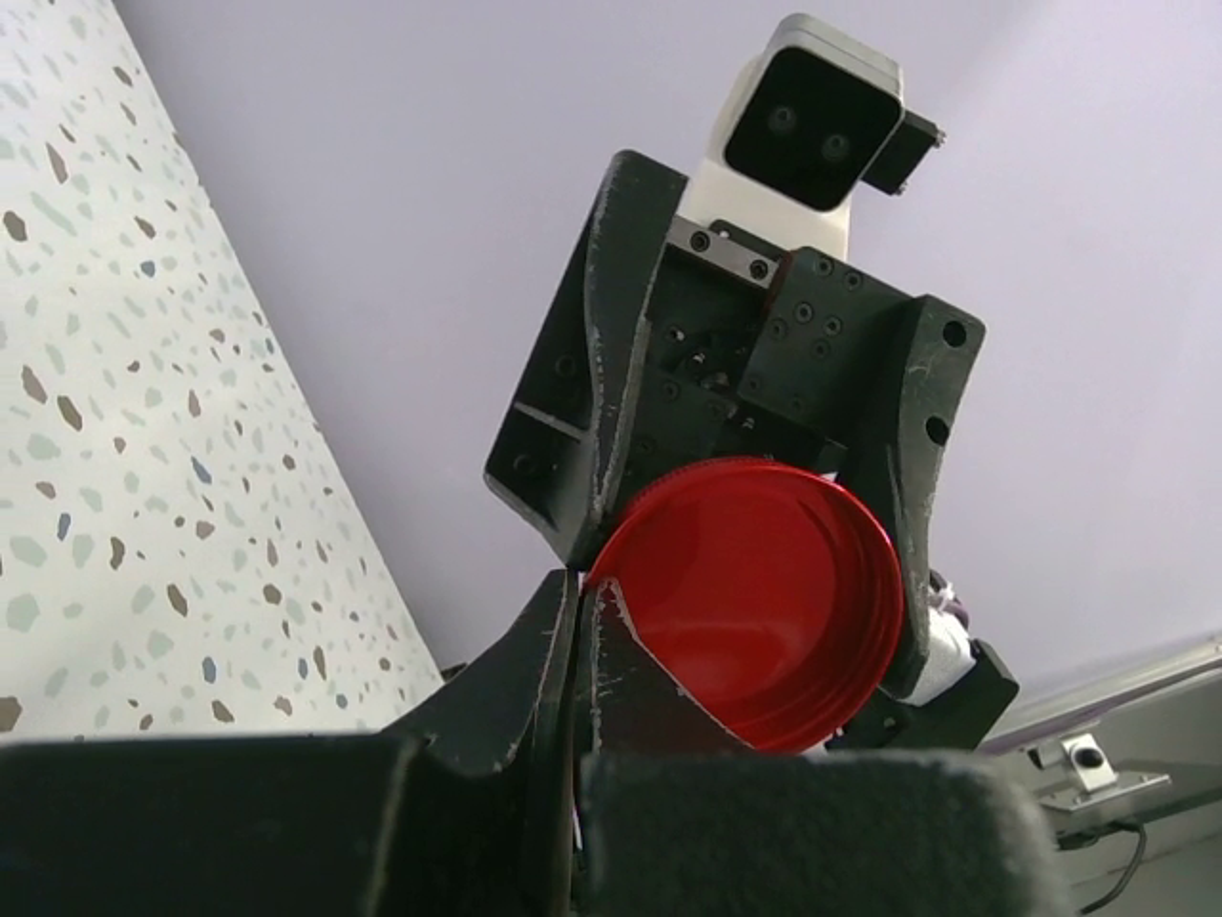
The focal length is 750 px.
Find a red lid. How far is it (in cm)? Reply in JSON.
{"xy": [757, 574], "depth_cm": 15.8}
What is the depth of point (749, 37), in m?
0.682
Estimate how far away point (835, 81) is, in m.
0.208
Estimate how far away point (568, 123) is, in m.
0.697
